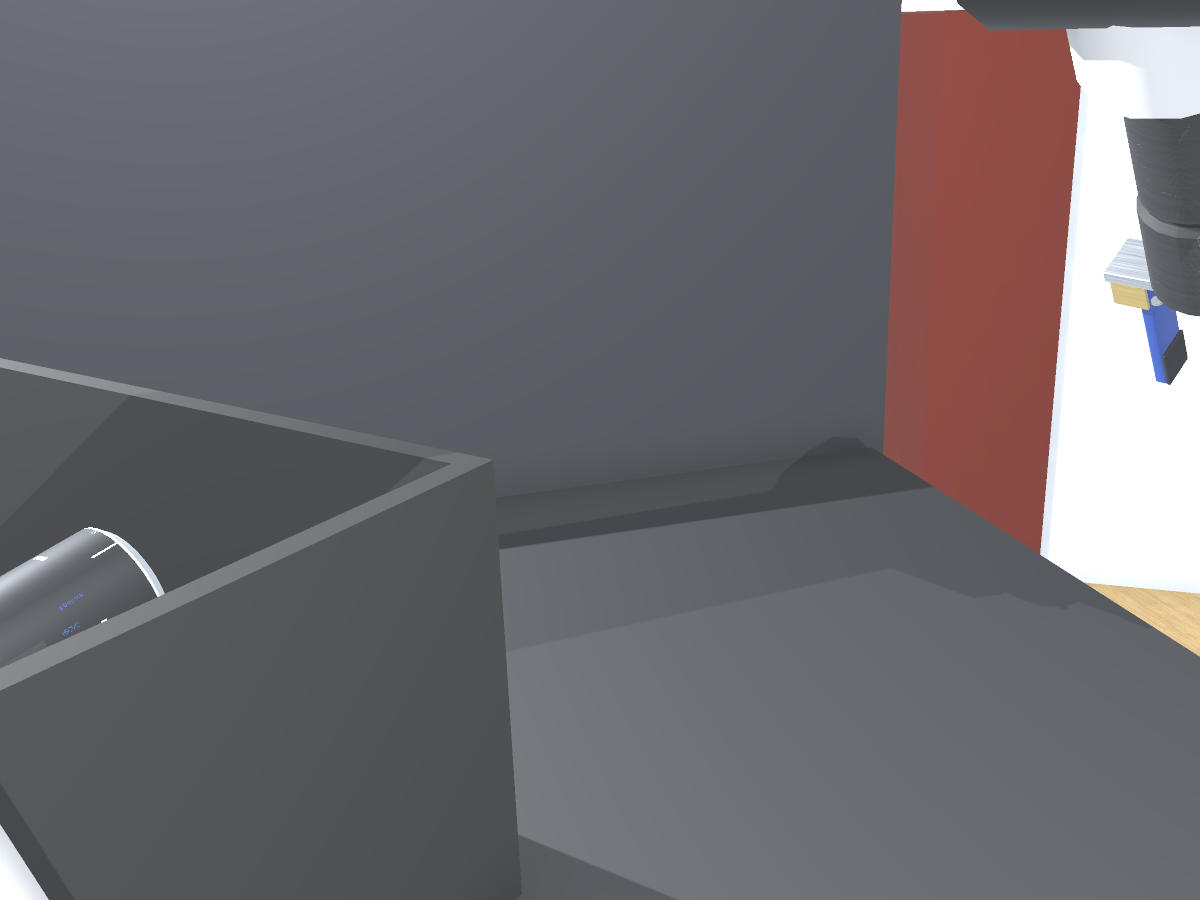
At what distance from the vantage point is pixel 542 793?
0.676m

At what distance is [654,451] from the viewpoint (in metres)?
1.127

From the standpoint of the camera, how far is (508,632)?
0.856 m

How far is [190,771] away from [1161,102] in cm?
39.6

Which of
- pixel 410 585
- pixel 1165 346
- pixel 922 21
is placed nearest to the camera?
pixel 410 585

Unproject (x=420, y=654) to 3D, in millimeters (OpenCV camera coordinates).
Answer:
(-73, 83, 508)

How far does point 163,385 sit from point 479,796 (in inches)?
22.04

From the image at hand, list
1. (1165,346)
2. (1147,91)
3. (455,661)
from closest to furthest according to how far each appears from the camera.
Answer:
(1147,91) < (455,661) < (1165,346)

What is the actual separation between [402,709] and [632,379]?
24.71 inches

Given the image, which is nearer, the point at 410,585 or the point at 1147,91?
the point at 1147,91

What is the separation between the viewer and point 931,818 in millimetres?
644

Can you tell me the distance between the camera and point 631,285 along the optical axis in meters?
1.073

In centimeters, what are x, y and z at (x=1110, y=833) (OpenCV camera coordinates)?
(25.5, 19.2, 62.7)

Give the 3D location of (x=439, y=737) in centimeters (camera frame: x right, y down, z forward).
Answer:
(-6.7, 12.1, 52.7)

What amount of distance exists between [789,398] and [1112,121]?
67.42 inches

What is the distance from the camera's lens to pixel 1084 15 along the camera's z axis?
0.409 m

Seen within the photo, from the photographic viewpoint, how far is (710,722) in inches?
29.07

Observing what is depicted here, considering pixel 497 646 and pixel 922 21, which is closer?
pixel 497 646

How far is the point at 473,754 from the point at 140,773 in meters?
0.177

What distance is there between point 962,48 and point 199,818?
7.531ft

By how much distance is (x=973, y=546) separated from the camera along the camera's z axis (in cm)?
96.4

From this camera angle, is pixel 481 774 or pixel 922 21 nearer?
pixel 481 774

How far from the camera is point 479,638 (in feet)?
1.770
